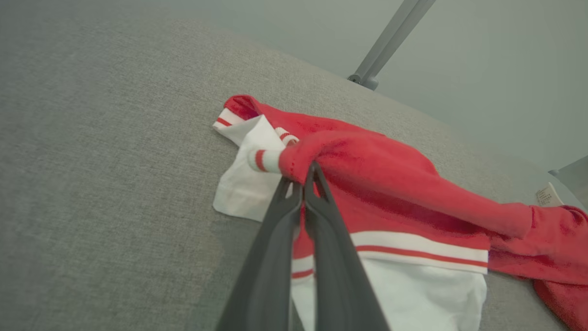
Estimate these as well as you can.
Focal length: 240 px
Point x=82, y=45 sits 18.8 centimeters from the camera.
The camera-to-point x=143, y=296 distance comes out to 11.9 centimeters.
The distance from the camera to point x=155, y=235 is 13.4 centimeters.
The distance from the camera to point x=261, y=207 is 15.3 centimeters.
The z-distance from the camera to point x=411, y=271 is 16.3 centimeters.
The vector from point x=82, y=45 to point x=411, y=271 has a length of 31.3 centimeters.
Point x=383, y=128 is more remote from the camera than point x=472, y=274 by 11.6 centimeters.
